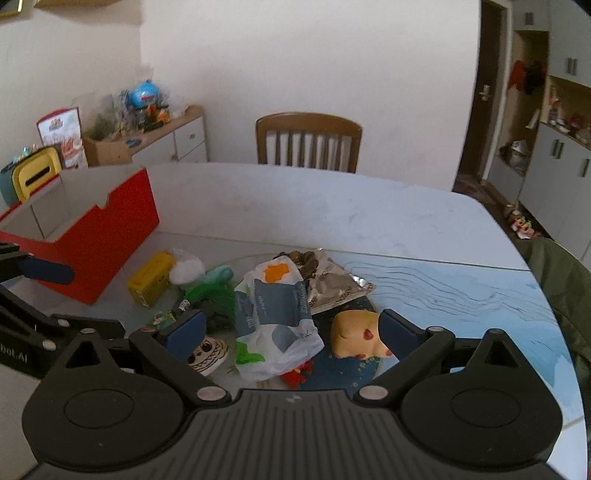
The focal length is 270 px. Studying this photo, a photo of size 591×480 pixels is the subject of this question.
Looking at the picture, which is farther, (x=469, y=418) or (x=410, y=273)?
(x=410, y=273)

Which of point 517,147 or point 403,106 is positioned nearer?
point 403,106

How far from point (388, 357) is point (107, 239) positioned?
0.375 metres

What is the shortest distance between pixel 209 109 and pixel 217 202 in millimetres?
909

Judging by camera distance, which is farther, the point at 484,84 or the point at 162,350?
the point at 484,84

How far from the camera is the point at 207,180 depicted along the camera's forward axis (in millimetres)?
578

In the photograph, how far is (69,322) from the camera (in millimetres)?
108

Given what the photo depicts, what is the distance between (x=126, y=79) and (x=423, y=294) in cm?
141.1

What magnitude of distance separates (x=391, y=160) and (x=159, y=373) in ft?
4.344

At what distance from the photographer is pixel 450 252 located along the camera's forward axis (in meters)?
0.393

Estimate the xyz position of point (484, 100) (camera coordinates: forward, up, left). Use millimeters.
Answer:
(2060, 1517, -1985)

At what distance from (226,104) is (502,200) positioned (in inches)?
99.98

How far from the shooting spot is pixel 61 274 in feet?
0.570

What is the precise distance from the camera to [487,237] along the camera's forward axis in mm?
430

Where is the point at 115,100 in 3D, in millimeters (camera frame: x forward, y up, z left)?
(817, 581, 709)

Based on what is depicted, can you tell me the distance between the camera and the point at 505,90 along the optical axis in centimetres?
179.0

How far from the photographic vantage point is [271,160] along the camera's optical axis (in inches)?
46.85

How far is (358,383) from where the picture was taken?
0.234 metres

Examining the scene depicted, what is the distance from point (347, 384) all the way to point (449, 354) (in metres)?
0.184

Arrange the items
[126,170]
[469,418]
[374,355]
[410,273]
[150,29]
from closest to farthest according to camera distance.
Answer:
1. [469,418]
2. [374,355]
3. [410,273]
4. [126,170]
5. [150,29]

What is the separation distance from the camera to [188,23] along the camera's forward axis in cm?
88.8

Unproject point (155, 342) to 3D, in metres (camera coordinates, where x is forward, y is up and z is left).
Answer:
(0.076, -0.031, 0.044)

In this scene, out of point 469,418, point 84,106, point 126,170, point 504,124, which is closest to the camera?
point 469,418
